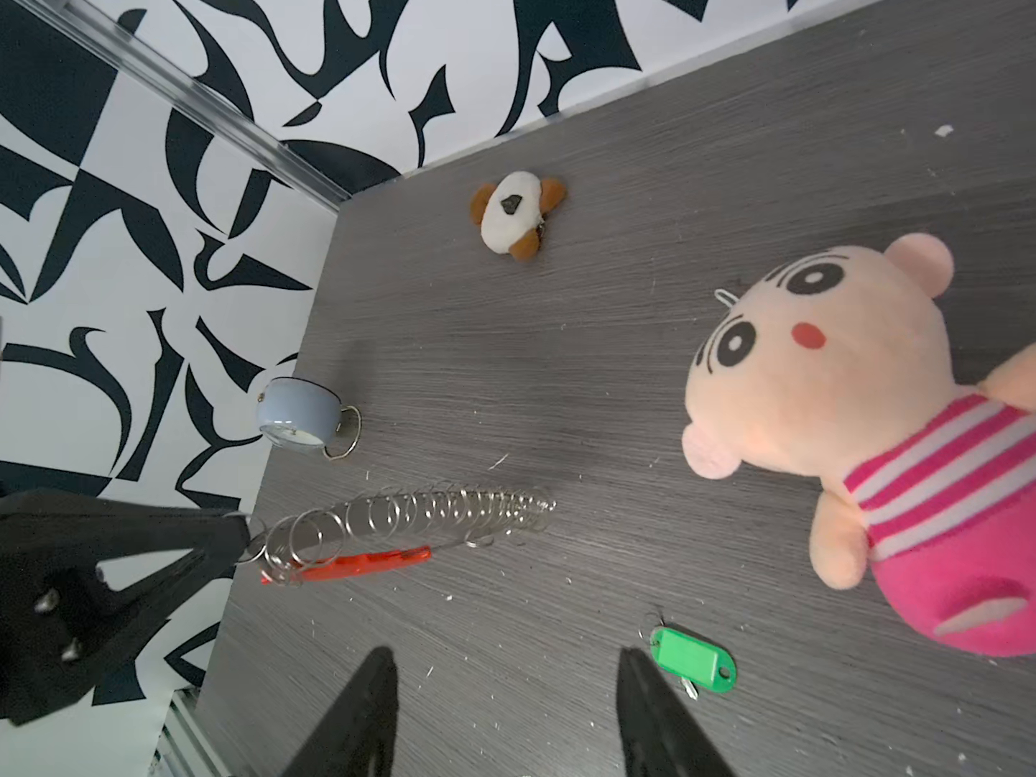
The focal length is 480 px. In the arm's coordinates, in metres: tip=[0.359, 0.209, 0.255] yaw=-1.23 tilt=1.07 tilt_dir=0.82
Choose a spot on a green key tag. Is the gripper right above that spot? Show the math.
Green key tag: pixel (683, 655)
Going straight down, the gripper lands at: (782, 643)
Offset right in the image ≈ -0.055 m
Offset up in the image ≈ -0.007 m
Image right, in the arm's axes = (cos(yaw), sin(yaw)) = (cos(-1.23), sin(-1.23)) = (0.334, -0.942)
Image up, in the arm's axes = (-sin(yaw), cos(yaw)) = (0.942, 0.334)
Move = offset right × image right + offset up × image up = -0.055 × (0.334, -0.942) + (-0.007) × (0.942, 0.334) = (-0.025, 0.049) m
New position = tip + move = (0.359, 0.209) + (-0.025, 0.049) = (0.334, 0.258) m
Distance to move = √((-0.025)² + 0.049²) = 0.055 m
Lined up (within 0.02 m)? 0.055 ≥ 0.02, so no
